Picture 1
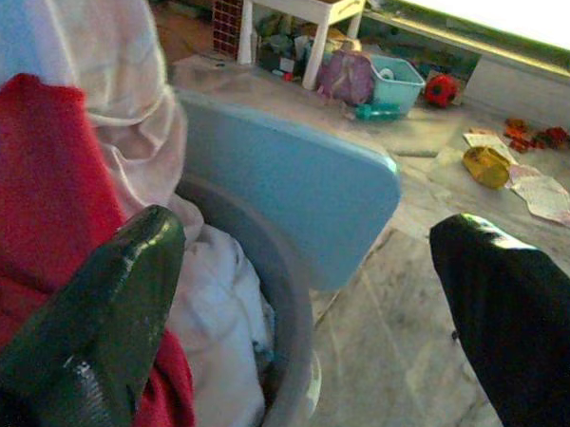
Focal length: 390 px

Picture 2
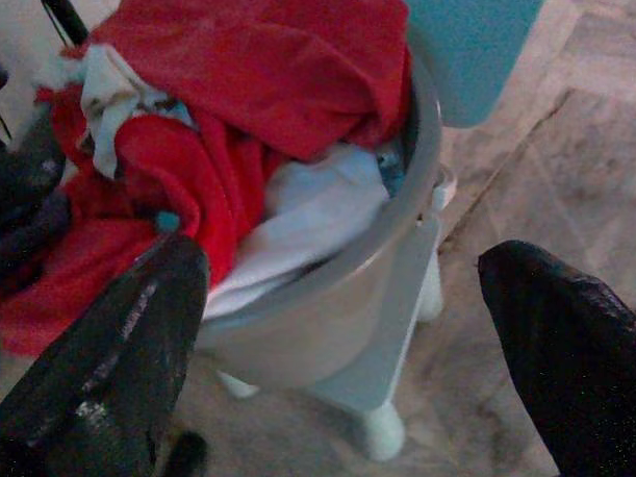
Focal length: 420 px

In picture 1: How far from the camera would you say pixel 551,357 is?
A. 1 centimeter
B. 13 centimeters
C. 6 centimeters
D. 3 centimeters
C. 6 centimeters
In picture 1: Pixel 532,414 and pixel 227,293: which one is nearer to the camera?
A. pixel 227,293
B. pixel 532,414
B. pixel 532,414
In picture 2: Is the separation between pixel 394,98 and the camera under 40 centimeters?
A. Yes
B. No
A. Yes
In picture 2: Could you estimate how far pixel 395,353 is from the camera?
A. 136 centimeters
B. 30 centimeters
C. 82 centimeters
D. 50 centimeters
D. 50 centimeters
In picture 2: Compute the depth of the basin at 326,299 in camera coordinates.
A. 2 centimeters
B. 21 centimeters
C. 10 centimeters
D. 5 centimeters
B. 21 centimeters
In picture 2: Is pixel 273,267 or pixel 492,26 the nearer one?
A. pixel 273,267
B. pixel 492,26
A. pixel 273,267
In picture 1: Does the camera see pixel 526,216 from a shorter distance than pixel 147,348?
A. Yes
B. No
B. No
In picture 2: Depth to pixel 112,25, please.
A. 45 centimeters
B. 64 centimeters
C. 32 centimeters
C. 32 centimeters
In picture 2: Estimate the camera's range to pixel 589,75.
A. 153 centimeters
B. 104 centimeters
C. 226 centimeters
B. 104 centimeters
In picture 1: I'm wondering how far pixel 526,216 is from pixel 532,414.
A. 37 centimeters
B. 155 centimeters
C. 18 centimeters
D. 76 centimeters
B. 155 centimeters
